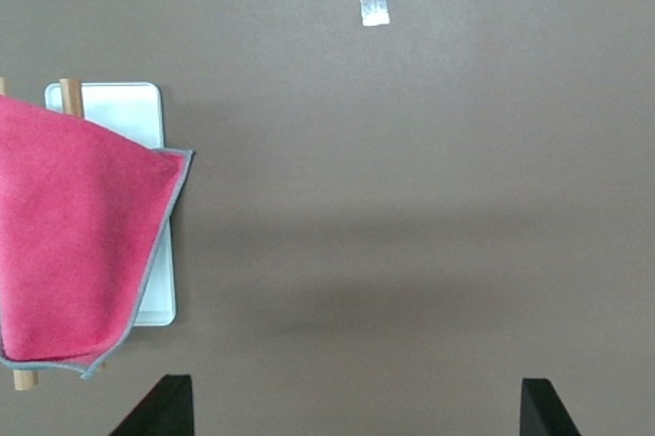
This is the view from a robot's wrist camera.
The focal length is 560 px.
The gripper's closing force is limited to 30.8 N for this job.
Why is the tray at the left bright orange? It isn't orange; it's pale white.
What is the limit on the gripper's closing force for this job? The gripper's closing force is limited to 30.8 N.
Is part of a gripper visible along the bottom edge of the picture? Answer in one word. Yes
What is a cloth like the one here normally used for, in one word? Cleaning
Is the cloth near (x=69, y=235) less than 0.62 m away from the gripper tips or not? Yes
